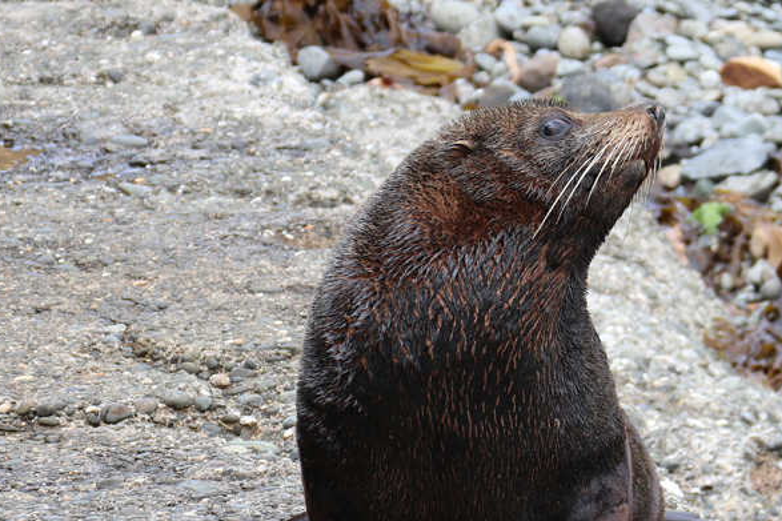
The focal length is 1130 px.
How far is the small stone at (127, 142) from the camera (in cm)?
853.1
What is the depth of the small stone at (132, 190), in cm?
781.2
